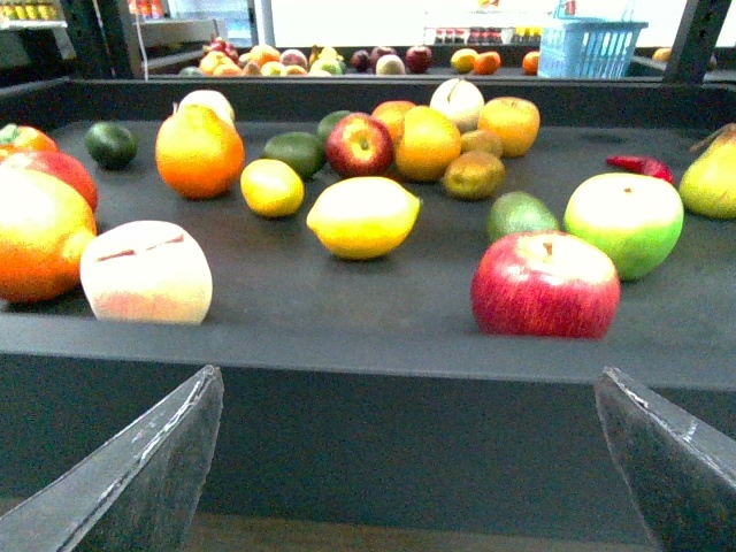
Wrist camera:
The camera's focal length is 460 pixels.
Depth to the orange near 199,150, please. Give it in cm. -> 47.6
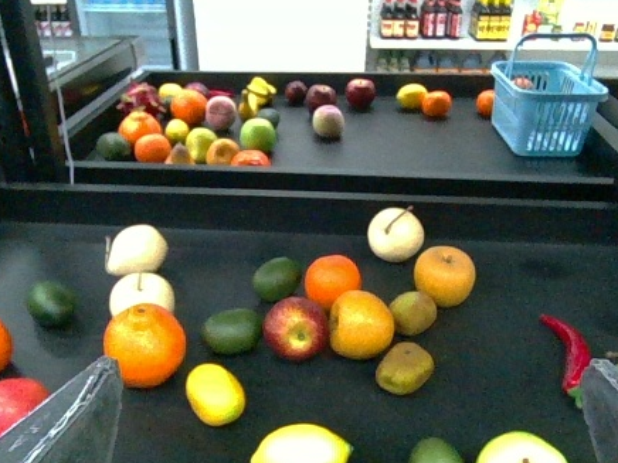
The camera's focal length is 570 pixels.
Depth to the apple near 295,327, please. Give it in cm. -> 69.8
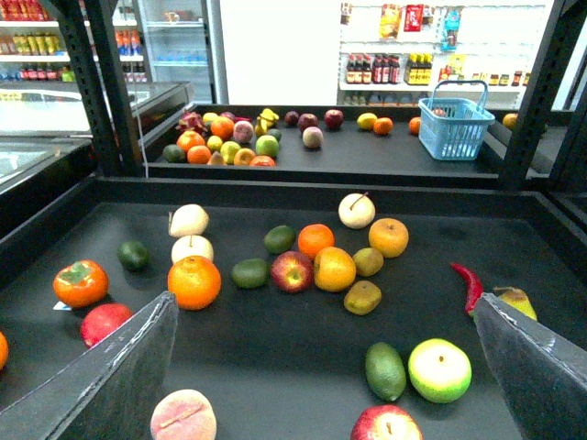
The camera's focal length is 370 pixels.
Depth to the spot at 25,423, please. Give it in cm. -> 5.7
